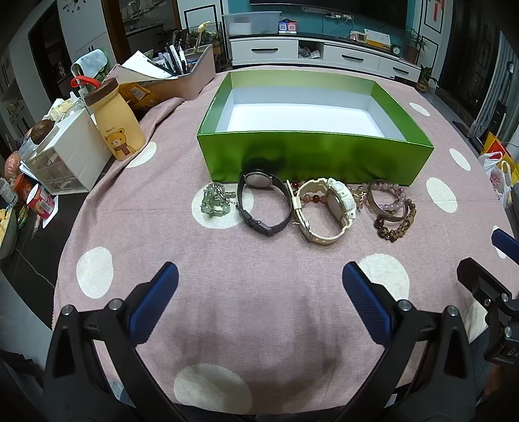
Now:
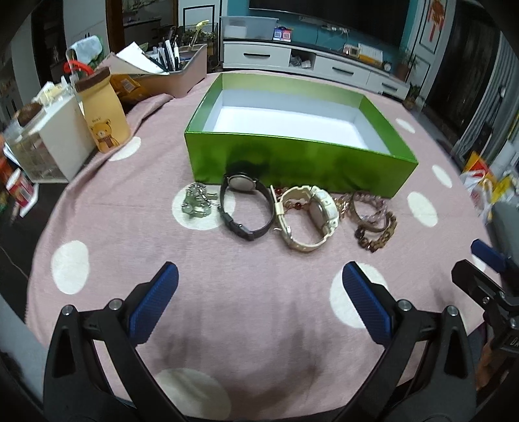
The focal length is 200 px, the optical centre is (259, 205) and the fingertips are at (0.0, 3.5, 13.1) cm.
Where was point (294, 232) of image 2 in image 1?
[313, 225]
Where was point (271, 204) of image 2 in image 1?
[288, 199]
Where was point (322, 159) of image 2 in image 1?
[338, 150]
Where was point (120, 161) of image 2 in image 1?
[138, 167]
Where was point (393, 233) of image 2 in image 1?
[412, 221]
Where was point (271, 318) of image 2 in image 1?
[292, 312]
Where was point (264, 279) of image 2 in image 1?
[285, 274]
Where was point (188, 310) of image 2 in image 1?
[211, 308]
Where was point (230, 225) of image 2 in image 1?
[249, 222]
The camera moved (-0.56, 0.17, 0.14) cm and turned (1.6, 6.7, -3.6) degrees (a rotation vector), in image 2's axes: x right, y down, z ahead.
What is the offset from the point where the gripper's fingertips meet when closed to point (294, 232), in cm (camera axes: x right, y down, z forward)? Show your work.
Same point in image 1: (313, 225)
Lens distortion: small
Without the rotation = (313, 225) rotated by (-1.6, -6.7, 3.6) degrees = (287, 233)
Shift in x = 287 - 294 = -7 px, too small to triangulate
Depth by eye ≈ 20.5 cm
Right of the camera = (x - centre x) * depth / focal length = (294 - 259) * 20.5 / 200 = 3.6 cm
Down from the camera = (y - centre y) * depth / focal length = (232 - 205) * 20.5 / 200 = 2.8 cm
Offset = (right, down, depth) - fingertips = (3.6, 2.8, 20.5) - (0.0, 3.5, 13.1) = (3.6, -0.7, 7.4) cm
Between the fingers? no
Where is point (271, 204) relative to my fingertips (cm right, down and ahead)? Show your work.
Same point in image 1: (288, 199)
Lens distortion: small
Without the rotation = (288, 199) rotated by (-1.6, -6.7, 3.6) degrees = (265, 206)
Shift in x = 265 - 271 = -6 px, too small to triangulate
Depth by eye ≈ 21.3 cm
Right of the camera = (x - centre x) * depth / focal length = (271 - 259) * 21.3 / 200 = 1.3 cm
Down from the camera = (y - centre y) * depth / focal length = (204 - 205) * 21.3 / 200 = -0.1 cm
Offset = (right, down, depth) - fingertips = (1.3, -0.1, 21.3) - (0.0, 3.5, 13.1) = (1.3, -3.6, 8.2) cm
Between the fingers? no
